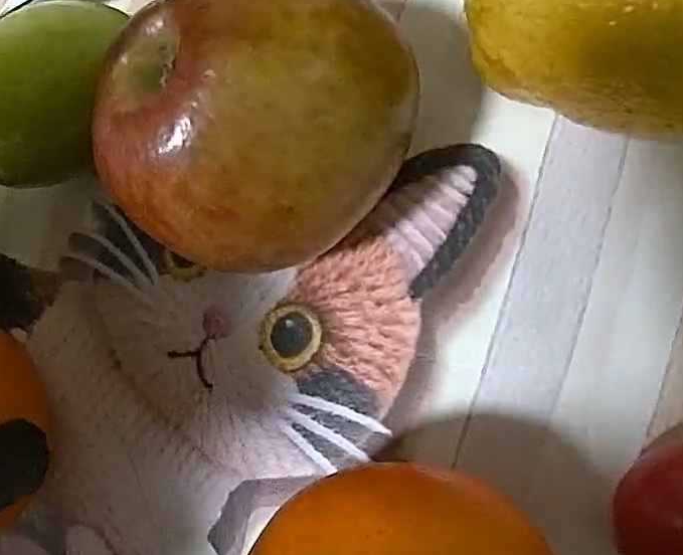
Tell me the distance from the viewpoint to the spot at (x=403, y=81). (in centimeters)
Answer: 11.4
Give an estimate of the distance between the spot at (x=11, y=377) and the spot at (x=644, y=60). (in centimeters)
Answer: 16.1
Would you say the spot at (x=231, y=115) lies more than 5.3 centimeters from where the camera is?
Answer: yep
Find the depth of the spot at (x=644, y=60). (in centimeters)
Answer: 8.7
